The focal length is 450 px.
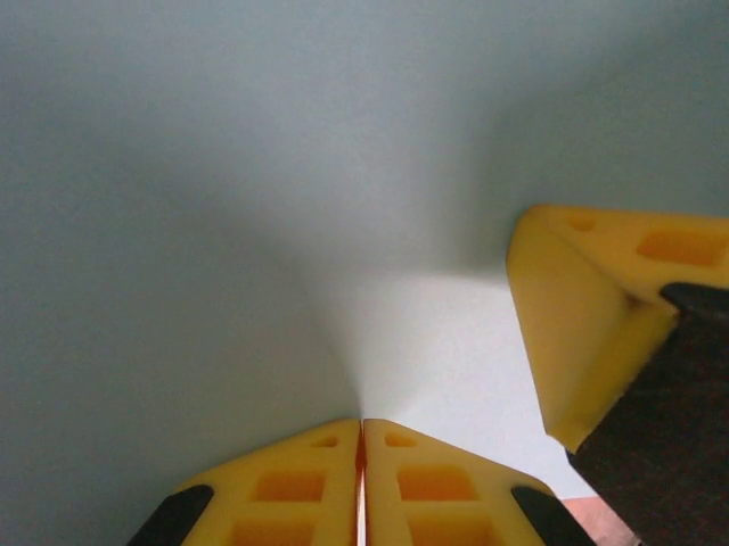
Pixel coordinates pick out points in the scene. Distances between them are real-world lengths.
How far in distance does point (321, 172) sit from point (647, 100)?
3.31 inches

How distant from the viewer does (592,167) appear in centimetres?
10.5

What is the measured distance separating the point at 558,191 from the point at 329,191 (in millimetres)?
61

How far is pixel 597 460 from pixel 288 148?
66 mm

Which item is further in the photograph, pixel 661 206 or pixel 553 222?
pixel 661 206

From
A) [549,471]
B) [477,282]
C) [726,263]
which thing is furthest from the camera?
[549,471]

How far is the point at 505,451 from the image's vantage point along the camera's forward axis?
0.141 metres

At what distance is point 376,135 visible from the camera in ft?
0.242

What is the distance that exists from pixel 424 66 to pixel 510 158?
31 millimetres

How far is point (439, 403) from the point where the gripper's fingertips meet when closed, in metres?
0.025

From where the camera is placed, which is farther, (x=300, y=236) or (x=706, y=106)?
(x=706, y=106)

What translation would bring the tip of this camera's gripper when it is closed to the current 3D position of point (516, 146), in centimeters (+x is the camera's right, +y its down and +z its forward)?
(3.3, -6.2, 0.1)

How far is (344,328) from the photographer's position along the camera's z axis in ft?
0.271

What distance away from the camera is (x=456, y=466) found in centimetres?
7.0

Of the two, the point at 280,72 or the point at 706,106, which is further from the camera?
the point at 706,106

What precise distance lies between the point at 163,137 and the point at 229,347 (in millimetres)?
31

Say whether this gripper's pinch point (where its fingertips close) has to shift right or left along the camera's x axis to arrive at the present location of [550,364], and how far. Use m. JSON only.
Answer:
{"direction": "right", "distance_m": 0.029}

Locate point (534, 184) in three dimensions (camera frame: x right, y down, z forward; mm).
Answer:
(40, -21, 100)

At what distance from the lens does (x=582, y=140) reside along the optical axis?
0.101 metres

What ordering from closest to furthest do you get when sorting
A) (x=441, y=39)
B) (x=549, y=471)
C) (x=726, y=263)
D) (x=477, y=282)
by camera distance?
(x=726, y=263)
(x=441, y=39)
(x=477, y=282)
(x=549, y=471)

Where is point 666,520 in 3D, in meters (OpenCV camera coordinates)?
(0.044, 0.035, 0.063)

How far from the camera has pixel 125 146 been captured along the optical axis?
51 mm

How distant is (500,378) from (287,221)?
0.085 metres

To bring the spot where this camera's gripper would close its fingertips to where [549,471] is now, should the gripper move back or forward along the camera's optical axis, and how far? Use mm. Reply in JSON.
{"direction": "forward", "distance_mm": 70}

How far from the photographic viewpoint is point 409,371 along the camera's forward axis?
0.099 meters

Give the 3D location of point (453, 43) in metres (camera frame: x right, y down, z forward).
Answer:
(0.017, -0.041, 0.078)

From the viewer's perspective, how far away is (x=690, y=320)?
0.163 ft
